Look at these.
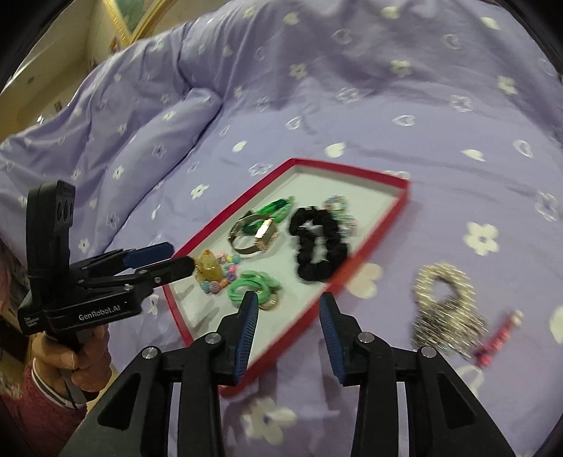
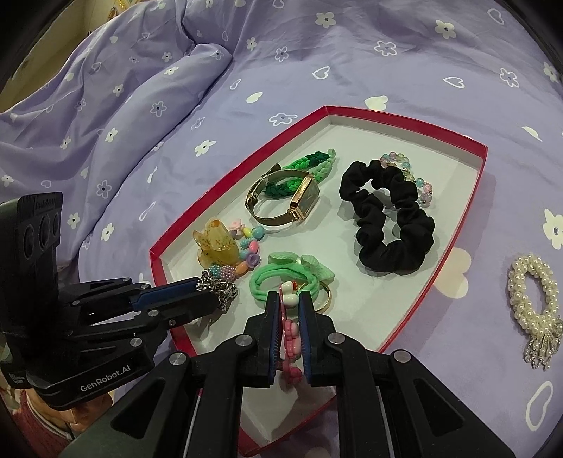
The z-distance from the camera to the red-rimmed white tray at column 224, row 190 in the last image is 23 cm.
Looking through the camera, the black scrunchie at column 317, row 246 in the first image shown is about 23 cm away.
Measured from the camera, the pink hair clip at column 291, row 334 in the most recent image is 11 cm away.
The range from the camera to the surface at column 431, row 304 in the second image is 10 cm.
